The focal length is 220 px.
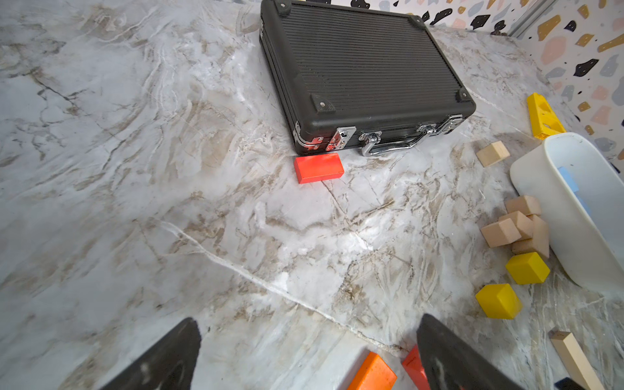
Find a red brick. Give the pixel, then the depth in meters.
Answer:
[319, 168], 0.280 meters

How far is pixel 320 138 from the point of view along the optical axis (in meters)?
0.262

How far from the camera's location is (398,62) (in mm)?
327

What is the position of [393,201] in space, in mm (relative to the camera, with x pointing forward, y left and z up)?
(311, -121, 1)

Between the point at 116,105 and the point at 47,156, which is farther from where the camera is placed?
the point at 116,105

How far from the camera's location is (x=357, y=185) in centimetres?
30.5

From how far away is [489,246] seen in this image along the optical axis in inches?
12.95

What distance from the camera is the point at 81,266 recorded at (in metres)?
0.193

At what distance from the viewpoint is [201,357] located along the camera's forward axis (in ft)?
0.633

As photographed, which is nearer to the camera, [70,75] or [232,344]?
[232,344]

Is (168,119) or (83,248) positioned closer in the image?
(83,248)

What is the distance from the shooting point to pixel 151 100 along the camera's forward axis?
267 mm

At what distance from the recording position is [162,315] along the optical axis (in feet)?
0.643

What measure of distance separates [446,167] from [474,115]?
0.572 feet

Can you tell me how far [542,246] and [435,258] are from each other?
172 millimetres

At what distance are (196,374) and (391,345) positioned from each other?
194 mm

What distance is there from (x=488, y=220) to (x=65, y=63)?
1.987 ft

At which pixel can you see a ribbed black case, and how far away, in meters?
[364, 73], 0.296 meters

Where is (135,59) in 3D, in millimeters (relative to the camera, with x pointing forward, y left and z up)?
(281, 222, 171)
